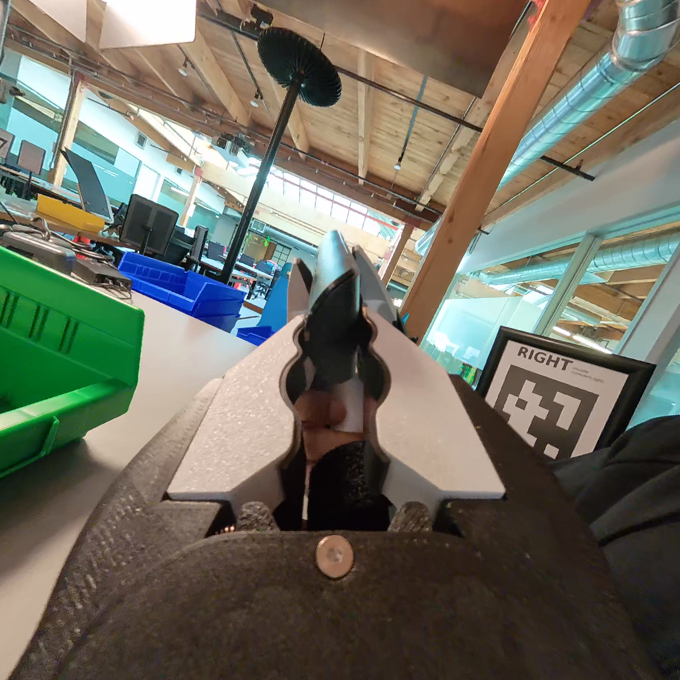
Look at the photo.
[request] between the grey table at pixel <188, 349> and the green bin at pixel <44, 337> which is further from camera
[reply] The grey table is more distant.
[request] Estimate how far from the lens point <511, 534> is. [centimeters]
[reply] Depth: 5.6 centimeters.
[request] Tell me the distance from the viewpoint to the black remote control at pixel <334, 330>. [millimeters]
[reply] 126 millimeters or so.
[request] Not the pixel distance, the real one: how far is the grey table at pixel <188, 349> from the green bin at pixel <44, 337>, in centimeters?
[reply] It comes to 25.8 centimeters.
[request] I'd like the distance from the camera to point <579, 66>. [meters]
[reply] It's roughly 2.443 meters from the lens.
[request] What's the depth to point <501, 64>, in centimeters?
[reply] Depth: 229.4 centimeters.
